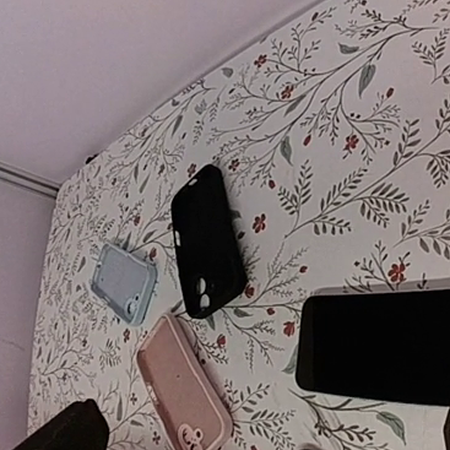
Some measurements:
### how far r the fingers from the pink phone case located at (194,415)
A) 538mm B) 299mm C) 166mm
B) 299mm

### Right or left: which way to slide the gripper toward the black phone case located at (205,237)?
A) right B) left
B) left

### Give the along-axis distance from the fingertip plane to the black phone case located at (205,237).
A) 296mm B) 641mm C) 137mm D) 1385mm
A) 296mm

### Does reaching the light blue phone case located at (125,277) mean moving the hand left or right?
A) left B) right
A) left

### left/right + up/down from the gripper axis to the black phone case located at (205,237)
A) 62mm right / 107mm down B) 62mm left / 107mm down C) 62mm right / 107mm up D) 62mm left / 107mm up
B) 62mm left / 107mm down

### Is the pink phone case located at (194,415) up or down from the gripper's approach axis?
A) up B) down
B) down

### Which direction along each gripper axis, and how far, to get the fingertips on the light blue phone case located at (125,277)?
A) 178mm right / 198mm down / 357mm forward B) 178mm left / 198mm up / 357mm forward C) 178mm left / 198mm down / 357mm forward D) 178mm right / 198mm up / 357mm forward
C) 178mm left / 198mm down / 357mm forward

